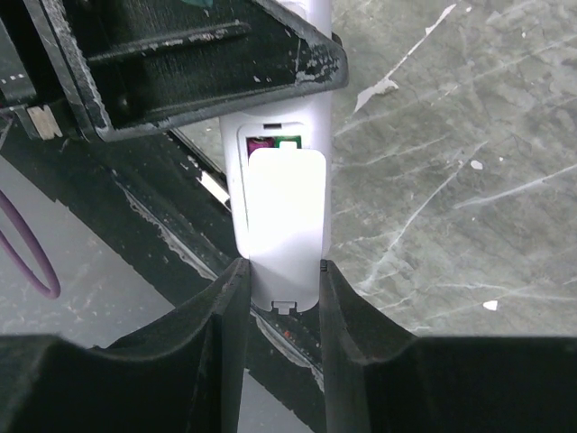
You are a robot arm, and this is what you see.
1. How far is the spot at pixel column 91, row 120 from where the picture was taken?
4.7 inches.
2. Q: distance between the spot at pixel column 55, row 198 and the spot at pixel column 196, row 382?
13.6 inches.
3. Between the spot at pixel column 438, row 257 and the spot at pixel column 569, row 121, which is nearer the lens?
The spot at pixel column 569, row 121.
4. Could you estimate how far the spot at pixel column 545, row 308 is from the camera?
10.9 inches.
5. depth from camera for the spot at pixel column 196, row 382
2.6 inches.
6. What is the distance between the camera and the spot at pixel column 55, row 198?
13.8 inches.
